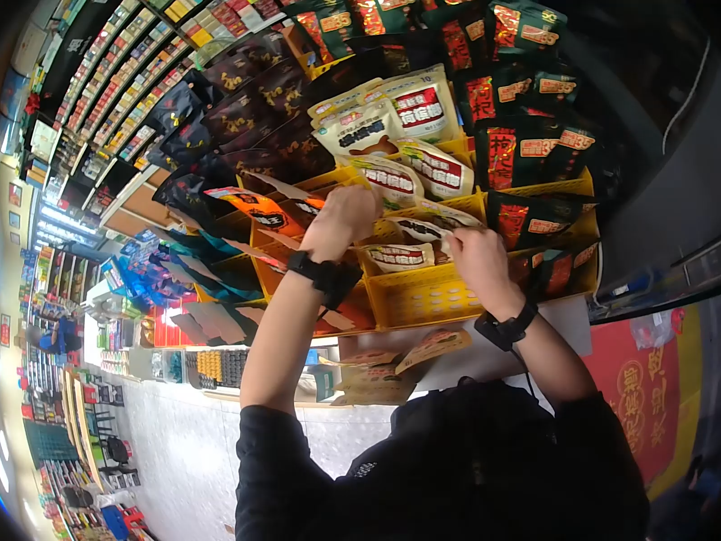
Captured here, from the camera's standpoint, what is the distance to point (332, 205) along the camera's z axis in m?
0.363

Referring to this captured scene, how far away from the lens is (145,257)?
0.673 meters

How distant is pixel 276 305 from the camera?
1.030 ft

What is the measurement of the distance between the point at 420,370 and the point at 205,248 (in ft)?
2.024

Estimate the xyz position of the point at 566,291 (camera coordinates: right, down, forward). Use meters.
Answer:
(0.461, 0.046, 0.493)

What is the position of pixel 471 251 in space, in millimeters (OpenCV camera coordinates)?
(148, -25, 347)

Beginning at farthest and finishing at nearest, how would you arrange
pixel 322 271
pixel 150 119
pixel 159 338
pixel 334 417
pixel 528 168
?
pixel 334 417, pixel 159 338, pixel 150 119, pixel 528 168, pixel 322 271

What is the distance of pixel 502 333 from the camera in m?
0.363

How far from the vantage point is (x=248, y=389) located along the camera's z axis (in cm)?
28.9

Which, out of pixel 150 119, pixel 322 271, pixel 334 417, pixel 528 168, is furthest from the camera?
pixel 334 417

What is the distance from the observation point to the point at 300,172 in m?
0.569

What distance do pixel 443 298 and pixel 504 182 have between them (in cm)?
31.7

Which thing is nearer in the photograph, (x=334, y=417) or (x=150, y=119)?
(x=150, y=119)

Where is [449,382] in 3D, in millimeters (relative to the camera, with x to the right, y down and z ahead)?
(212, 266, 597)

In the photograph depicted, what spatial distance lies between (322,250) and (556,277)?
1.439 feet

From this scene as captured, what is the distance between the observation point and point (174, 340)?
2.722ft

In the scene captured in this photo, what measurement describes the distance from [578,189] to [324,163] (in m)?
0.548

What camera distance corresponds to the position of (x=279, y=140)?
1.565ft

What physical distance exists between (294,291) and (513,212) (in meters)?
0.354

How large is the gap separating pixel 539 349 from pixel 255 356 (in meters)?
0.363

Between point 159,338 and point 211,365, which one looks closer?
point 211,365

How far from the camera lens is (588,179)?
0.398 meters
